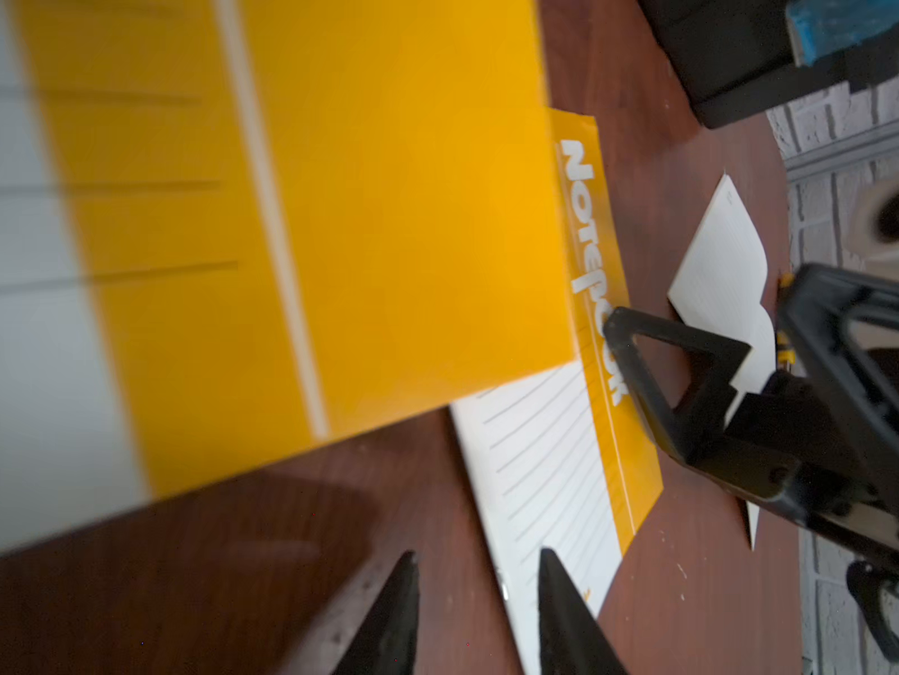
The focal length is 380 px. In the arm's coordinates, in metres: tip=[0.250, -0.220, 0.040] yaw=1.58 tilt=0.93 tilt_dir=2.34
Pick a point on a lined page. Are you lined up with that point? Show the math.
Lined page: at (525, 425)
Spot straight below the gripper: (422, 536)
Gap right in the picture ≈ 0.042 m
Gap up in the picture ≈ 0.029 m
Picture right, in the arm's axes = (cos(yaw), sin(yaw)) = (cos(1.58), sin(1.58)) = (-0.009, 1.000)
Picture up, in the arm's axes = (-sin(yaw), cos(yaw)) = (-1.000, -0.009)
Move = gap right · picture right + gap up · picture up = 0.042 · (-0.009, 1.000) + 0.029 · (-1.000, -0.009) = (-0.029, 0.042) m
New position = tip + move = (0.250, -0.220) + (-0.029, 0.042) = (0.221, -0.178) m
Length of the move = √((-0.029)² + 0.042²) = 0.051 m
Lined up (within 0.02 m)? 0.051 ≥ 0.02, so no
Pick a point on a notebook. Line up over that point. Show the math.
Notebook: at (558, 448)
Spot straight below the gripper: (422, 536)
Gap right in the picture ≈ 0.064 m
Gap up in the picture ≈ 0.018 m
Picture right, in the arm's axes = (cos(yaw), sin(yaw)) = (cos(1.58), sin(1.58)) = (-0.009, 1.000)
Picture up, in the arm's axes = (-sin(yaw), cos(yaw)) = (-1.000, -0.009)
Move = gap right · picture right + gap up · picture up = 0.064 · (-0.009, 1.000) + 0.018 · (-1.000, -0.009) = (-0.019, 0.064) m
New position = tip + move = (0.250, -0.220) + (-0.019, 0.064) = (0.231, -0.156) m
Length of the move = √((-0.019)² + 0.064²) = 0.067 m
Lined up before the move (within 0.02 m)? 0.067 ≥ 0.02, so no
